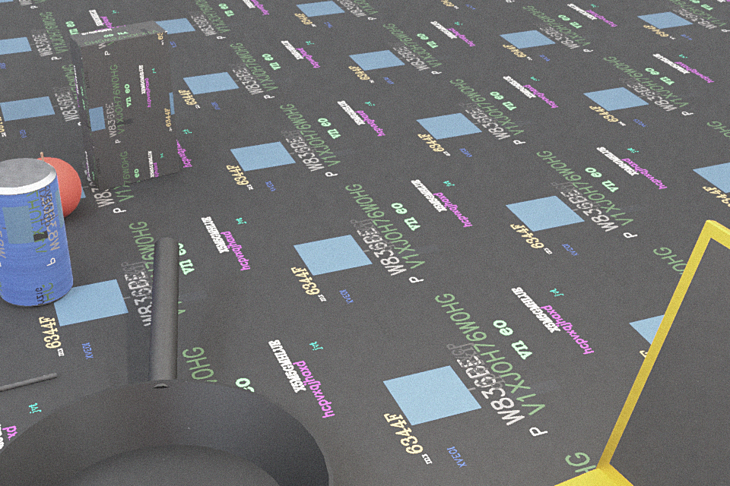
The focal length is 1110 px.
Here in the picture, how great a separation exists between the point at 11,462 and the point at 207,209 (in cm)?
44.4

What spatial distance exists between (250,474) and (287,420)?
48mm

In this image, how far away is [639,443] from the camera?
30.56 inches

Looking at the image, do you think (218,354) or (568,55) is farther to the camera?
(568,55)

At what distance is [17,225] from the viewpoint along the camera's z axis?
959mm

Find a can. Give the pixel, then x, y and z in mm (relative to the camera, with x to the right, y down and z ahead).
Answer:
(32, 235), at (-289, -7, 967)

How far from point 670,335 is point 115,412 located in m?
0.41

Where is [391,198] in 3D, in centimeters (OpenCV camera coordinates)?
(2.8, -4.8, 119.0)

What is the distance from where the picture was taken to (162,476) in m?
0.81

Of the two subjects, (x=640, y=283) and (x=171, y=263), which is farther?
(x=640, y=283)

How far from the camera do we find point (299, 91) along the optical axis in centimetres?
144.4

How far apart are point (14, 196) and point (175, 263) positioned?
0.15 meters

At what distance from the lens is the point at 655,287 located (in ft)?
3.41

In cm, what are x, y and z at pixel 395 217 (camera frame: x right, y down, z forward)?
(3.1, -2.6, 115.4)

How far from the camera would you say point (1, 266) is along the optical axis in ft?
3.24

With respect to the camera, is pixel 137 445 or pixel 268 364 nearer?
pixel 137 445

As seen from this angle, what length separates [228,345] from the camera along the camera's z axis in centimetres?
95.8

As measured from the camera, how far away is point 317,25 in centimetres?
166.5
